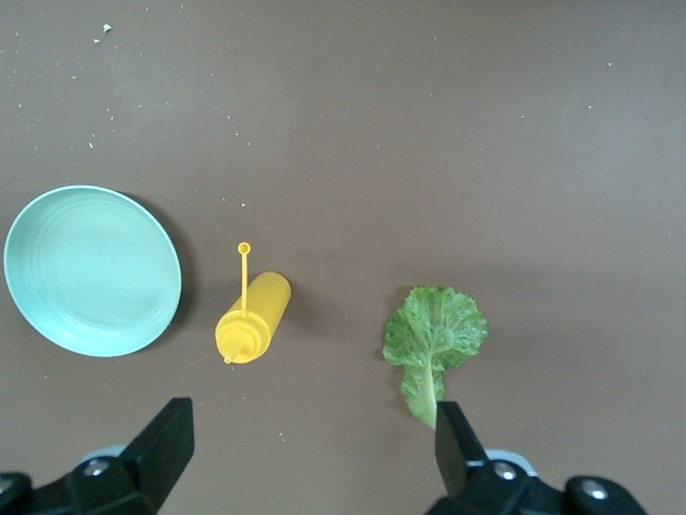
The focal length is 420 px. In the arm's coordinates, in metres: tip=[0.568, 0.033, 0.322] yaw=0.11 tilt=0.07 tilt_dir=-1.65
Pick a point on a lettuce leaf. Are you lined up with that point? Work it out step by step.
Lettuce leaf: pixel (440, 327)
Where the gripper would land: (337, 259)
Gap right in the image: about 0.118 m
Gap up in the image: about -0.078 m
Image right, in the arm's axes = (cos(yaw), sin(yaw)) = (cos(0.11), sin(0.11)) = (0.994, 0.110)
Image up, in the arm's axes = (-sin(yaw), cos(yaw)) = (-0.110, 0.994)
Move = gap right * image right + gap up * image up = 0.118 * (0.994, 0.110) + (-0.078) * (-0.110, 0.994) = (0.126, -0.065) m
New position = tip + move = (0.568, 0.033) + (0.126, -0.065) = (0.694, -0.032) m
Length of the move = sqrt(0.126^2 + (-0.065)^2) = 0.142 m
Lined up (within 0.02 m)? 0.142 >= 0.02, so no
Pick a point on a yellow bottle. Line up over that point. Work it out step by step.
Yellow bottle: pixel (243, 333)
Where the gripper would land: (337, 259)
Gap right in the image: about -0.074 m
Gap up in the image: about -0.031 m
Image right, in the arm's axes = (cos(yaw), sin(yaw)) = (cos(0.11), sin(0.11)) = (0.994, 0.110)
Image up, in the arm's axes = (-sin(yaw), cos(yaw)) = (-0.110, 0.994)
Move = gap right * image right + gap up * image up = -0.074 * (0.994, 0.110) + (-0.031) * (-0.110, 0.994) = (-0.070, -0.039) m
New position = tip + move = (0.568, 0.033) + (-0.070, -0.039) = (0.498, -0.006) m
Length of the move = sqrt((-0.070)^2 + (-0.039)^2) = 0.080 m
Lined up to begin with (within 0.02 m)? 0.080 >= 0.02, so no
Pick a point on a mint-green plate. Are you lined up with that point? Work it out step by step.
Mint-green plate: pixel (93, 270)
Where the gripper would land: (337, 259)
Gap right in the image: about -0.287 m
Gap up in the image: about -0.008 m
Image right, in the arm's axes = (cos(yaw), sin(yaw)) = (cos(0.11), sin(0.11)) = (0.994, 0.110)
Image up, in the arm's axes = (-sin(yaw), cos(yaw)) = (-0.110, 0.994)
Move = gap right * image right + gap up * image up = -0.287 * (0.994, 0.110) + (-0.008) * (-0.110, 0.994) = (-0.284, -0.040) m
New position = tip + move = (0.568, 0.033) + (-0.284, -0.040) = (0.284, -0.007) m
Length of the move = sqrt((-0.284)^2 + (-0.040)^2) = 0.287 m
Lined up (within 0.02 m)? 0.287 >= 0.02, so no
